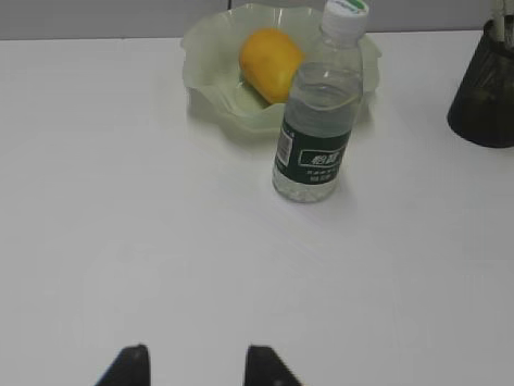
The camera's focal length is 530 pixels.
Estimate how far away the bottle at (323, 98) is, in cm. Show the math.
Actual size ≈ 5.5 cm
Edge pixels: (290, 89), (358, 109)
Size in pixels = √((358 − 290)² + (109 − 89)²) = 71 px
Distance = focal length × actual size ÷ size in pixels = 530 × 5.5 ÷ 71 = 41.1 cm
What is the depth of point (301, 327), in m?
0.396
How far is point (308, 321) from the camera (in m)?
0.400
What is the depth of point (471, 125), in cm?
54.2
